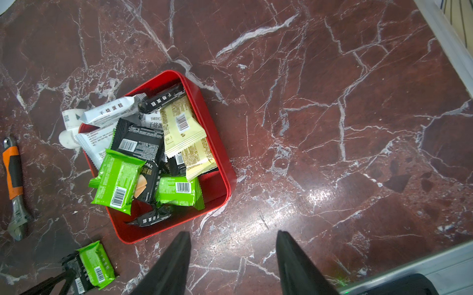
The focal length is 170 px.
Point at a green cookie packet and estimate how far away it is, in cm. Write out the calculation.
Position in the image: (179, 192)
Endpoints: (158, 186), (201, 194)
Apparent size = sqrt((201 - 158)**2 + (194 - 186)**2) = 44 px
True size ~ 6.9 cm
Depth = focal length * true size / apparent size = 170 * 6.9 / 44 = 26.7 cm
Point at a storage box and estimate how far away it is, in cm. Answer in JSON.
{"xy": [217, 181], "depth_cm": 27.1}
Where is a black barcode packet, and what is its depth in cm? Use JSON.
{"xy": [138, 141], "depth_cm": 24.1}
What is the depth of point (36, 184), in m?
0.35
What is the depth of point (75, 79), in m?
0.32
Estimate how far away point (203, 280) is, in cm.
28.9
